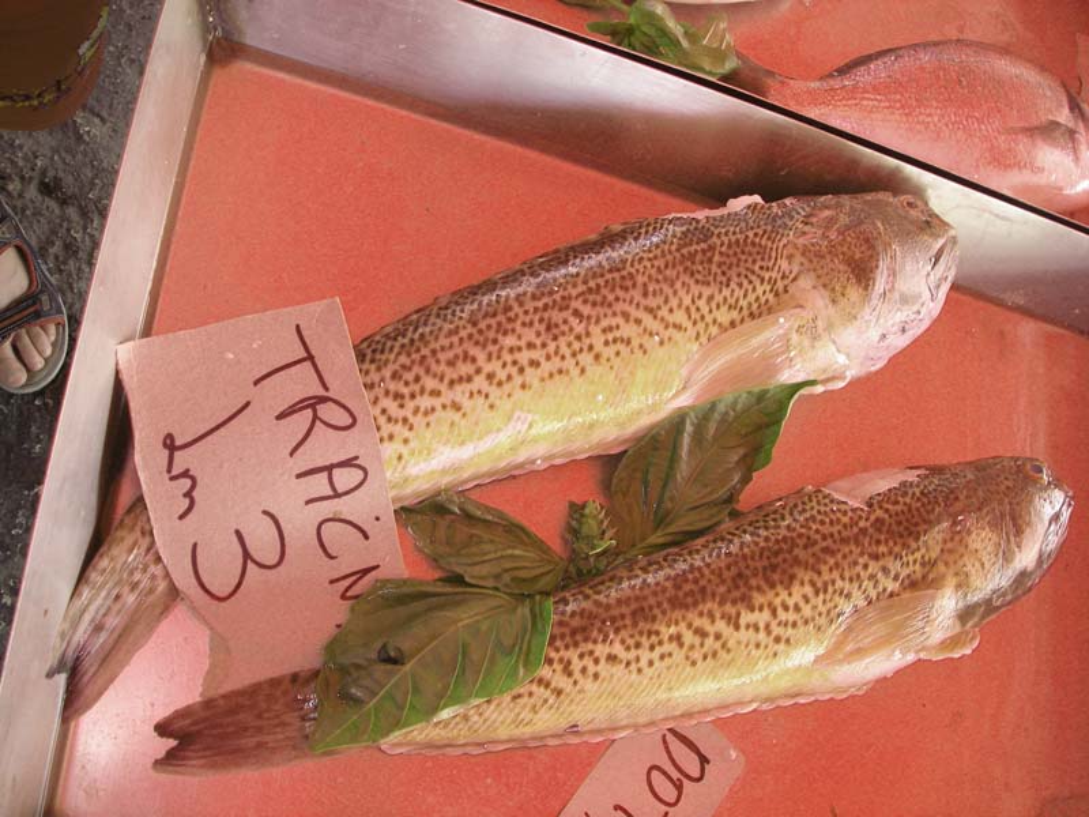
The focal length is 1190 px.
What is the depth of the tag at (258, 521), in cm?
42.7
